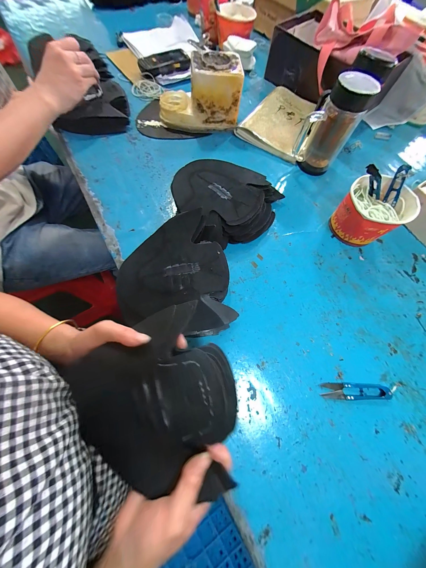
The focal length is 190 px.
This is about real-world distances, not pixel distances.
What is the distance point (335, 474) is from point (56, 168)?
1023 mm

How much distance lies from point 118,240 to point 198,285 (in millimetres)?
195

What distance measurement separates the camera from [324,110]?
1.291ft

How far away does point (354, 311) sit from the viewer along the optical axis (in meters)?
0.348

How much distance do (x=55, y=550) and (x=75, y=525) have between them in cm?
1.9

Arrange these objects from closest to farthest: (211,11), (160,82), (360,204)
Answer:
1. (360,204)
2. (160,82)
3. (211,11)

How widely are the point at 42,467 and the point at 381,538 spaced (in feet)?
1.298

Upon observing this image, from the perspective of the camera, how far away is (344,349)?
1.053ft

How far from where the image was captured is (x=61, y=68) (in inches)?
14.58

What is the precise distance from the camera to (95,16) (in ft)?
2.395

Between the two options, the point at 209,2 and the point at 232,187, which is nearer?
the point at 232,187

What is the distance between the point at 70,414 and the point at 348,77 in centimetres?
68.2

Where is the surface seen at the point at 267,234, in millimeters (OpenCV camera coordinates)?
(115, -104, 400)

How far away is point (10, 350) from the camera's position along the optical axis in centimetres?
20.0

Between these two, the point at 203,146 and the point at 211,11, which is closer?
the point at 203,146

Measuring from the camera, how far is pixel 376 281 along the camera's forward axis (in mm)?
373

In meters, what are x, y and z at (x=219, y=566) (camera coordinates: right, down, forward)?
(0.018, 0.768, 0.519)

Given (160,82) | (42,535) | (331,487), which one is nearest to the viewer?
(42,535)

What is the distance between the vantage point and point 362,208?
34.1cm

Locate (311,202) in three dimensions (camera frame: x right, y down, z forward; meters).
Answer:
(0.228, -0.189, 0.441)

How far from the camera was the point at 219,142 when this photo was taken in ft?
1.637

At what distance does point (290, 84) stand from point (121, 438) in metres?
0.953

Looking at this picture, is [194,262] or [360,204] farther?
[360,204]
